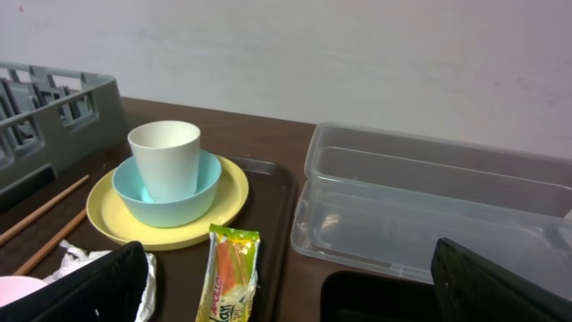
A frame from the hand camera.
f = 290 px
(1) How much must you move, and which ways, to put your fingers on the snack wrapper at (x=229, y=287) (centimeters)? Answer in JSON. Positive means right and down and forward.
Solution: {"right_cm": -4.7, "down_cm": 13.3, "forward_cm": 10.9}
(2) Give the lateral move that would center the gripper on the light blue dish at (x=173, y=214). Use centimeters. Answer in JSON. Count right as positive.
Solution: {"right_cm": -11.5}
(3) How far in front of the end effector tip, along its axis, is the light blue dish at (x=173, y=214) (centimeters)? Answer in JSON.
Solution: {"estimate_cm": 17.8}
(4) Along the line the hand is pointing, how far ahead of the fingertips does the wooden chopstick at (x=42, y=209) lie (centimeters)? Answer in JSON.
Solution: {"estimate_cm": 20.2}
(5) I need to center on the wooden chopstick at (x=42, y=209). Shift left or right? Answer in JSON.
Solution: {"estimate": "left"}
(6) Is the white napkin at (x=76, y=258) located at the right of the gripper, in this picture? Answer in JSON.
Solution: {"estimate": false}
